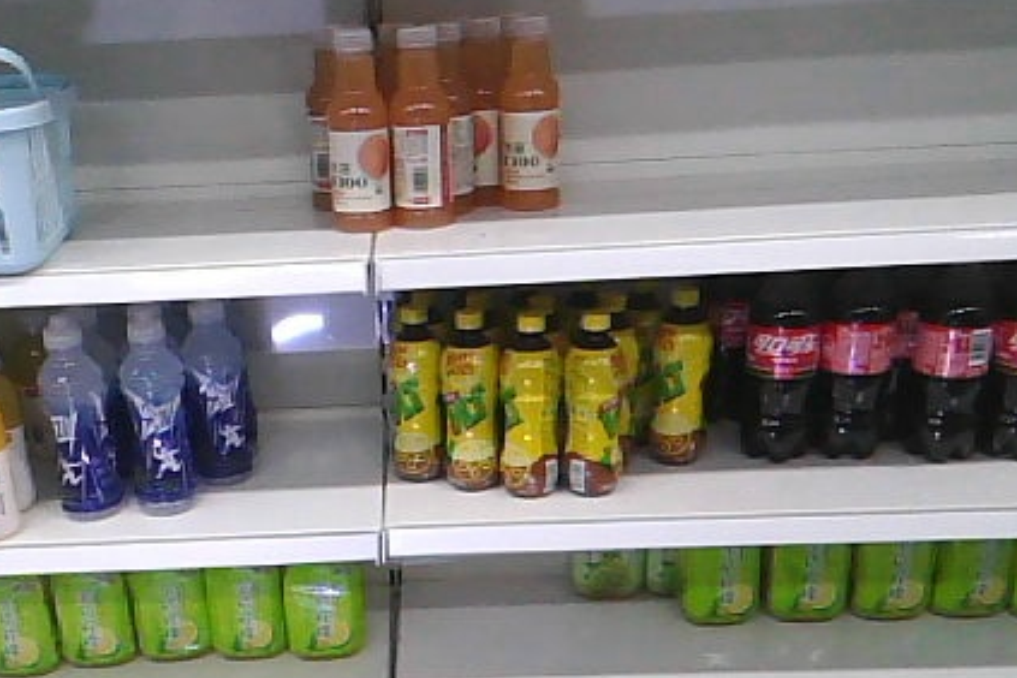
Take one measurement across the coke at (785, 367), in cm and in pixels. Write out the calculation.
Actual size: about 7.3 cm
Edges: (747, 363), (814, 370)
Size in the image = sqrt((814 - 747)^2 + (370 - 363)^2) = 67 px
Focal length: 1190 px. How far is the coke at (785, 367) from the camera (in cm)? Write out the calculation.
Distance = focal length * actual size / size in the image = 1190 * 7.3 / 67 = 129.7 cm
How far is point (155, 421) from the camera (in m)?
1.313
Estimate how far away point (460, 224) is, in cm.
126.8
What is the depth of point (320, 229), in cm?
129.3
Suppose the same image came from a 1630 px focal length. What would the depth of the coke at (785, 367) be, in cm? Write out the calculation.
Distance = focal length * actual size / size in the image = 1630 * 7.3 / 67 = 177.6 cm
